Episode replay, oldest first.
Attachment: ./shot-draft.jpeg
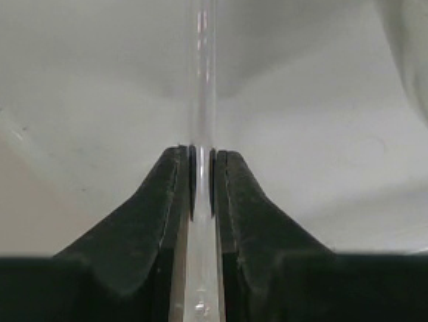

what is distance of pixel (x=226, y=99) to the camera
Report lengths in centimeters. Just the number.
16.7
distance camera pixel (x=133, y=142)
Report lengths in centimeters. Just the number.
17.9
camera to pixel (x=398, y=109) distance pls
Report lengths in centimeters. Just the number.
17.1
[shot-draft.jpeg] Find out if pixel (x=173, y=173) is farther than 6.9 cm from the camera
yes
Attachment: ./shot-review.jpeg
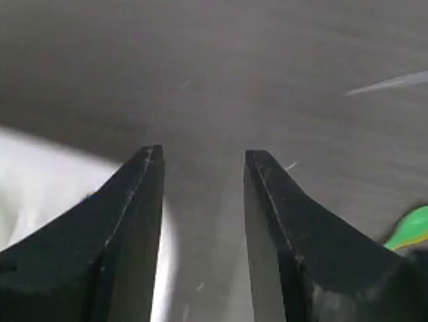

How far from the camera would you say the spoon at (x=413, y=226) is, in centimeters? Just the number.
43.5
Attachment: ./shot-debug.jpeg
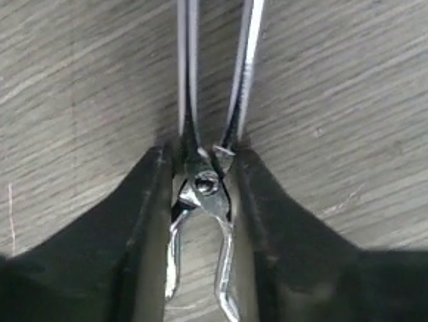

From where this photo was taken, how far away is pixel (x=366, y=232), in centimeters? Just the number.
16.3
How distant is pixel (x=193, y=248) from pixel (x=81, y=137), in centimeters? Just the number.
4.7
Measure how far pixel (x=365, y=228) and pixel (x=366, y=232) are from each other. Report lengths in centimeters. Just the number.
0.2
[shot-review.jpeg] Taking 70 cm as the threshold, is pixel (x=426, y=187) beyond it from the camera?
no
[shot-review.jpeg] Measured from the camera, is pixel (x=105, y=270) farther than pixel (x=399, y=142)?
no
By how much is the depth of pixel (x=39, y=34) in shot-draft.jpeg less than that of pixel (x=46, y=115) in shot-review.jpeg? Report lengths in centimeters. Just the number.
30.4
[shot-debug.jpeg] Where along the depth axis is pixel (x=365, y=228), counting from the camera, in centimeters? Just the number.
16.2
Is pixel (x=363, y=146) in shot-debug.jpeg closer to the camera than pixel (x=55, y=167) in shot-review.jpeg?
yes
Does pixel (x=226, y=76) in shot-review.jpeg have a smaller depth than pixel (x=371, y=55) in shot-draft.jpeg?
no
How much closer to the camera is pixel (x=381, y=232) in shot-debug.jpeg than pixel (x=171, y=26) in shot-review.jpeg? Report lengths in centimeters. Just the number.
28.8
